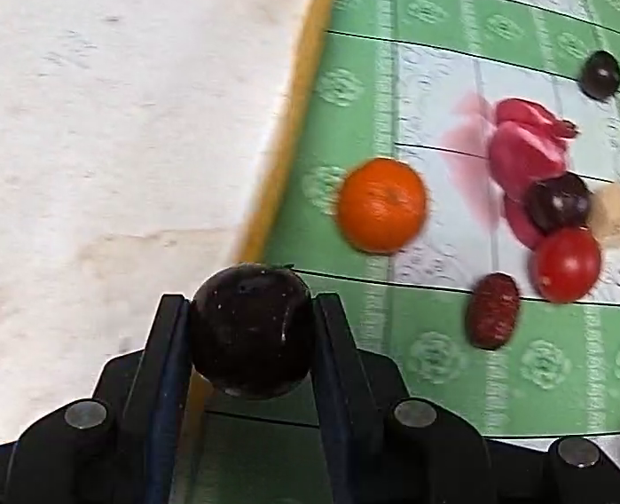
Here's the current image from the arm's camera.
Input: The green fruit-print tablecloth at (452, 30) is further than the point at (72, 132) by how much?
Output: around 6.7 centimetres
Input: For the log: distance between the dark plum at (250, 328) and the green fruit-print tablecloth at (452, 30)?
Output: around 23.8 centimetres
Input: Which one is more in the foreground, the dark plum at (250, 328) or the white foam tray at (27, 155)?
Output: the dark plum
